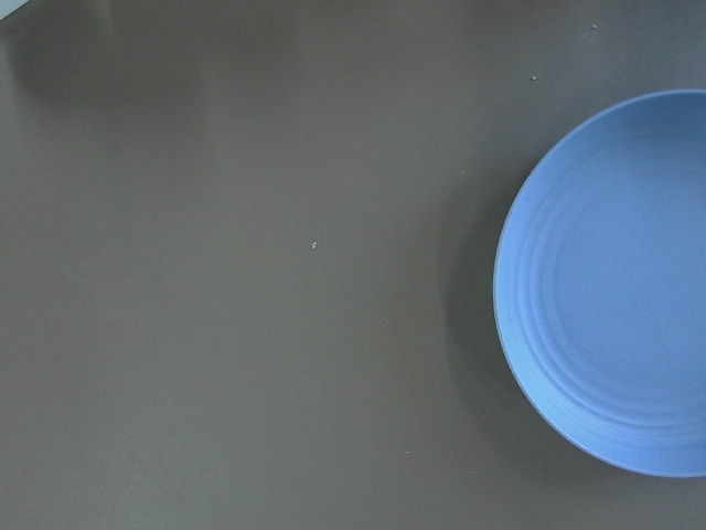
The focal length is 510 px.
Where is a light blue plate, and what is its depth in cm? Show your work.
Pixel: (601, 258)
Opposite edges: (600, 113), (600, 457)
Apparent size = 457 - 113 = 344 px
True size ≈ 20.3 cm
Depth = focal length × true size / apparent size = 510 × 20.3 / 344 = 30.1 cm
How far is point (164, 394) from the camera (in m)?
0.34
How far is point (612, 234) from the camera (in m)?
0.32
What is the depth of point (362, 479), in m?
0.34
